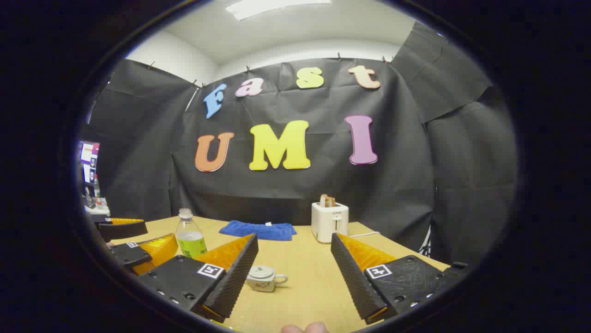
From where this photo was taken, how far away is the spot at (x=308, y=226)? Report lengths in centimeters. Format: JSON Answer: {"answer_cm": 75.9}
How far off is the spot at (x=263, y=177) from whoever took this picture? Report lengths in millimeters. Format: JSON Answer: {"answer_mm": 817}
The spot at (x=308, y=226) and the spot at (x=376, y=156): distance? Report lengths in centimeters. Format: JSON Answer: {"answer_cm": 57.2}
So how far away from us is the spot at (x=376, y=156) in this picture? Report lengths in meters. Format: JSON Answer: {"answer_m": 0.700}
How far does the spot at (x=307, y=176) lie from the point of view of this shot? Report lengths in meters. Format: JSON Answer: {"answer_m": 0.784}
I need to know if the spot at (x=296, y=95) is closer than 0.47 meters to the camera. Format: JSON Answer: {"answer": false}
